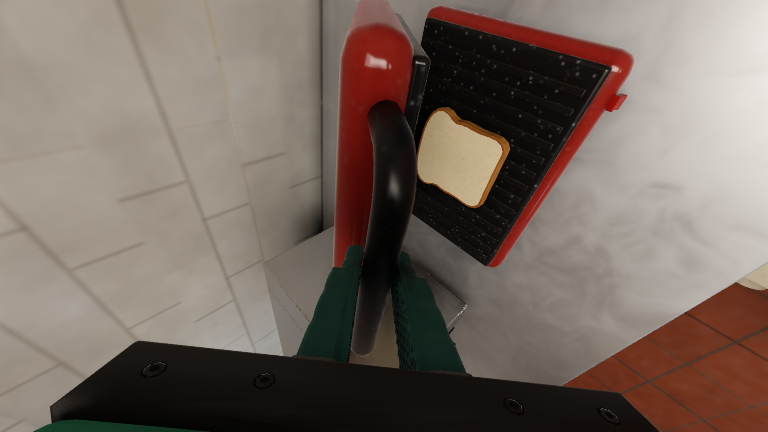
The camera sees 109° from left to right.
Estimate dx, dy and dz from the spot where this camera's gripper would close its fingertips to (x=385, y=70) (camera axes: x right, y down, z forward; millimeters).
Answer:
(6, -114, -56)

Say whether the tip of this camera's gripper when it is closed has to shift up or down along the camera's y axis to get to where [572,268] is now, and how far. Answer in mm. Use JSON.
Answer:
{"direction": "down", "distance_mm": 37}

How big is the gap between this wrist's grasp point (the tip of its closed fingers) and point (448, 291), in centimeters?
38.3

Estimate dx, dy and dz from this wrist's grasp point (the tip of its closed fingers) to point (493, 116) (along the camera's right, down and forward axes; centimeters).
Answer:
(13.2, -15.0, 11.3)

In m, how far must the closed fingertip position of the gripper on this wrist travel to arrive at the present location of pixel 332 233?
0.426

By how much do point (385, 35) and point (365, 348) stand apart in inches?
8.90

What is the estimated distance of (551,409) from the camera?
2.62 inches

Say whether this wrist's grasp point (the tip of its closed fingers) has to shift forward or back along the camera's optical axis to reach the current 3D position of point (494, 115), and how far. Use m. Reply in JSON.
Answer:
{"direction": "forward", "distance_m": 0.112}

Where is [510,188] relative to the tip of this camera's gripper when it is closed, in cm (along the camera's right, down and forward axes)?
(16.0, -6.9, 13.4)

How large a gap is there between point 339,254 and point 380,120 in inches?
5.75

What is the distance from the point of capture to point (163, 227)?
0.523 meters

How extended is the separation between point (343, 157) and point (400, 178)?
0.244 feet

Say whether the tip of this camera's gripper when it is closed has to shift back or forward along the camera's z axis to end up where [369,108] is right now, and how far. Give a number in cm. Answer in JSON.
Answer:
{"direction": "back", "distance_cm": 4.3}

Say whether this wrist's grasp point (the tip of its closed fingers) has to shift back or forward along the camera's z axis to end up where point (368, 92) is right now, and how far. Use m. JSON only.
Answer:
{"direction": "back", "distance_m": 0.049}

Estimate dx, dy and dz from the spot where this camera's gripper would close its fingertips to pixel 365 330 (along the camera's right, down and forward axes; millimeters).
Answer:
(-9, 53, 8)

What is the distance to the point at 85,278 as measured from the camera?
0.476 meters

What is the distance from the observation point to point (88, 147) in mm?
388

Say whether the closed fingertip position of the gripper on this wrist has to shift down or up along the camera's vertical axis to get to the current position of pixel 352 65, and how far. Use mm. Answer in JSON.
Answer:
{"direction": "up", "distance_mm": 117}

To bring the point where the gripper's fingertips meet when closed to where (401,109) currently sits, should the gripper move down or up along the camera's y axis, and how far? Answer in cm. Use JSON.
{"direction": "up", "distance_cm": 9.9}

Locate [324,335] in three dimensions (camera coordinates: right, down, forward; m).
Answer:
(-0.021, 0.042, 0.097)
